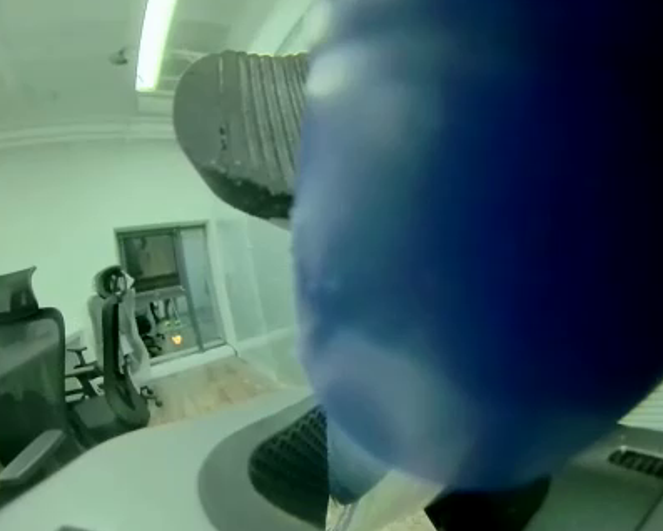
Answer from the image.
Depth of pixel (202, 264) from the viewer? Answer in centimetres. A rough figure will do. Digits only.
357
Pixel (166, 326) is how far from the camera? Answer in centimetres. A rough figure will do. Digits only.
334
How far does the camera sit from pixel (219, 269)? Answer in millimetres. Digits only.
3285
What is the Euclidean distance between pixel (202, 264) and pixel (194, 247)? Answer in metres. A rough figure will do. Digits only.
0.27
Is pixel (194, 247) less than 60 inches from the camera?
no
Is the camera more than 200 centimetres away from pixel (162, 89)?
yes
